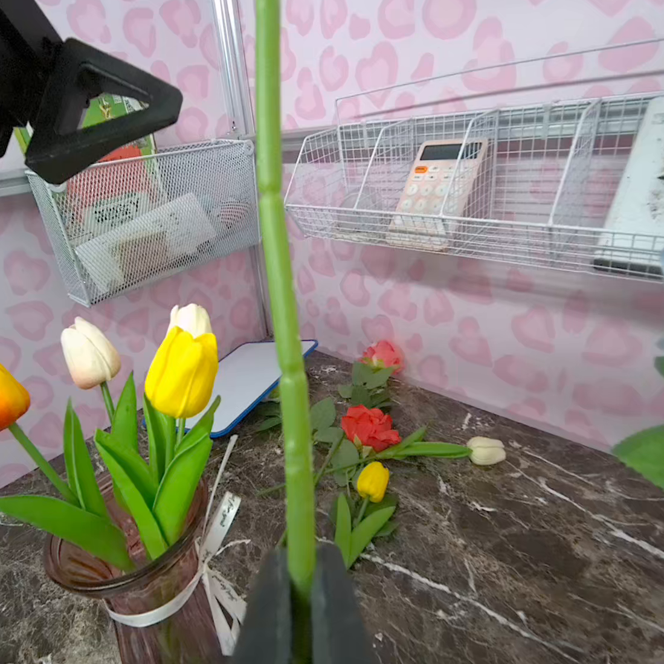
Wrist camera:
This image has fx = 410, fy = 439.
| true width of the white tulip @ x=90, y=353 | 4.2 cm |
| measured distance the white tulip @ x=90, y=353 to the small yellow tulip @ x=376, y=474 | 35.9 cm |
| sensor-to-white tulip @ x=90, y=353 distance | 27.5 cm |
